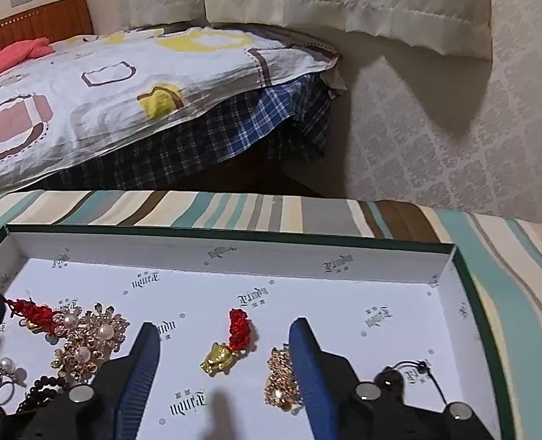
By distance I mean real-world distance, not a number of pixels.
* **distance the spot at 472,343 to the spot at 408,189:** 27.8 inches
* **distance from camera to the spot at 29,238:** 7.9 inches
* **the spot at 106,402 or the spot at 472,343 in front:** the spot at 106,402
